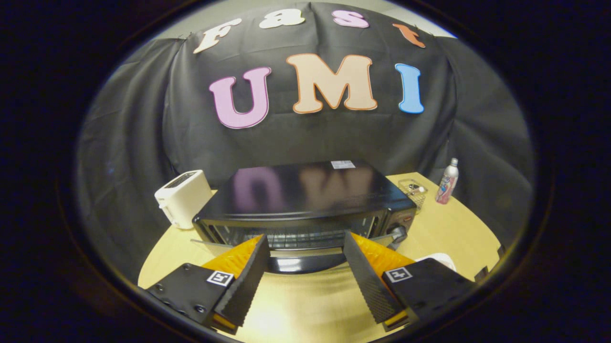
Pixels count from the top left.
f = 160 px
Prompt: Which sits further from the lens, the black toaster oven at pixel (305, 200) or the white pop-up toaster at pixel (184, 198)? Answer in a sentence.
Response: Comparing how far the white pop-up toaster at pixel (184, 198) and the black toaster oven at pixel (305, 200) are from the camera, the farther is the white pop-up toaster.

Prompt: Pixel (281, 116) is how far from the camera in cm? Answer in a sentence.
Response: From where the picture was taken, pixel (281, 116) is about 57.1 centimeters away.

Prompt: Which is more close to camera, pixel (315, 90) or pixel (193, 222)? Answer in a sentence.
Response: Between pixel (315, 90) and pixel (193, 222), the one that comes first in depth is pixel (193, 222).

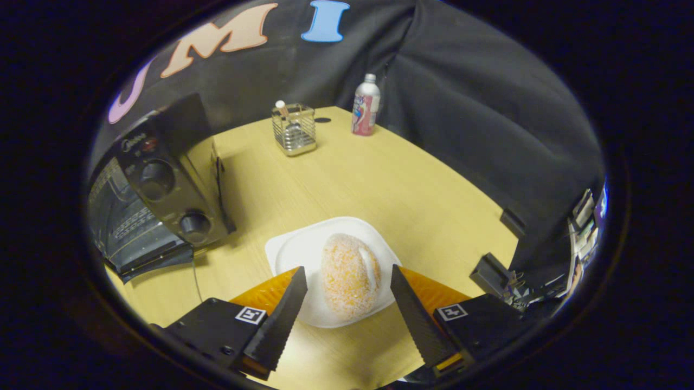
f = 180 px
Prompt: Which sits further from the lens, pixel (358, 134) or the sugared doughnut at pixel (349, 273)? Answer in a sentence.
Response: Comparing how far the sugared doughnut at pixel (349, 273) and pixel (358, 134) are from the camera, the farther is pixel (358, 134).

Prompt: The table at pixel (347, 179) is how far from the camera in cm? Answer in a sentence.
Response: From where the picture was taken, the table at pixel (347, 179) is about 32.5 centimeters away.

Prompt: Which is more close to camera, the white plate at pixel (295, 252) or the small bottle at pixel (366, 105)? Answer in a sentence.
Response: Between the white plate at pixel (295, 252) and the small bottle at pixel (366, 105), the one that comes first in depth is the white plate.

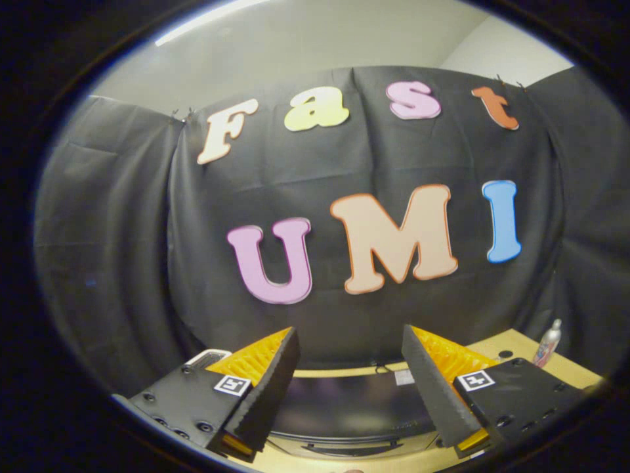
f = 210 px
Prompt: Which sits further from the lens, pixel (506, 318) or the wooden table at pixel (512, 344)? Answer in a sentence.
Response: Comparing how far the wooden table at pixel (512, 344) and pixel (506, 318) are from the camera, the farther is pixel (506, 318).

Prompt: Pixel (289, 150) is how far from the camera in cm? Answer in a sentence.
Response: From where the picture was taken, pixel (289, 150) is about 64.3 centimeters away.

